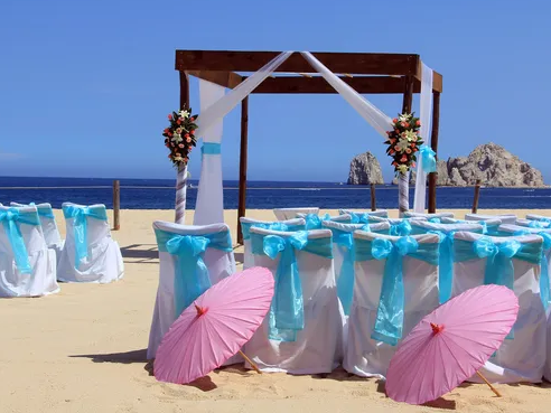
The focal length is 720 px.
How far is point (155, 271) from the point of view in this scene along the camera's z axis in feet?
30.1

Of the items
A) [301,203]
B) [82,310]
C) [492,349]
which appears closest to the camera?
[492,349]

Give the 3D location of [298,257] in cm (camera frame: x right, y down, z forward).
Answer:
(15, 33, 460)

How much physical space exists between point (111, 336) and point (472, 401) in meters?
2.80

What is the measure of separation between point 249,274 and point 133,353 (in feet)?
4.09

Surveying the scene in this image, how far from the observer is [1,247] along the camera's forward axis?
730 cm

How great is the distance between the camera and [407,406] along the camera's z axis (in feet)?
12.6

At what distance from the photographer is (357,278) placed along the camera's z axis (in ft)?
15.0

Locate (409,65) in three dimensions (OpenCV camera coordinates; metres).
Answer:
(1.71, -1.80, 9.23)

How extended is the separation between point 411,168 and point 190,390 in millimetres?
5749

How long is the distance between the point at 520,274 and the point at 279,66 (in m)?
5.95

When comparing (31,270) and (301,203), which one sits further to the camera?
(301,203)

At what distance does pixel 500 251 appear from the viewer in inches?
172

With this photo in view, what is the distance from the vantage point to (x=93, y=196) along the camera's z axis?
168 ft

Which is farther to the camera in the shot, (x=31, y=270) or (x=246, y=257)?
(x=31, y=270)

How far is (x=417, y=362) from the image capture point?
148 inches

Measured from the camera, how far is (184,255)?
15.2 feet

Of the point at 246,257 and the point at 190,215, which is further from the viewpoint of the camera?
the point at 190,215

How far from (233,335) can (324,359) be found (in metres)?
0.86

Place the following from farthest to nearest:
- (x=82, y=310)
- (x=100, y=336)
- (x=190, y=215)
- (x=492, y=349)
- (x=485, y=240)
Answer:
(x=190, y=215) → (x=82, y=310) → (x=100, y=336) → (x=485, y=240) → (x=492, y=349)

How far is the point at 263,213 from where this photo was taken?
1936 centimetres

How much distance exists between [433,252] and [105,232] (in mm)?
5110

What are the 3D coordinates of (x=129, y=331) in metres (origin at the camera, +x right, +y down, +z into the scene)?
(-1.15, 0.99, 5.69)
